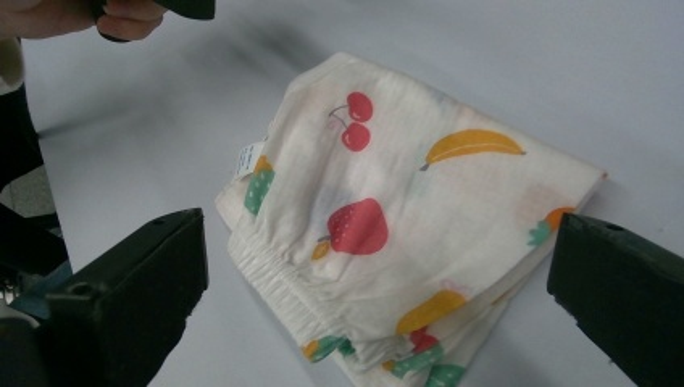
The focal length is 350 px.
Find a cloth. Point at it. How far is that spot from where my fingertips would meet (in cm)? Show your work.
Where the fingertips would meet: at (369, 213), depth: about 11.2 cm
Cloth: at (396, 208), depth: about 17.3 cm
Forward = object depth - fingertip depth = 17.3 - 11.2 = 6.1 cm
Right of the fingertips: about 1.8 cm
Down from the fingertips: about 0.1 cm
Straight-line distance = sqrt(forward^2 + right^2 + down^2) = sqrt(6.1^2 + 1.8^2 + 0.1^2) = 6.4 cm
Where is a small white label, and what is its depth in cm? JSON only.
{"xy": [247, 157], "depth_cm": 21.4}
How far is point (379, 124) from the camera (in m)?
0.189
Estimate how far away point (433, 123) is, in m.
0.183
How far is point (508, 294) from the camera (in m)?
0.149
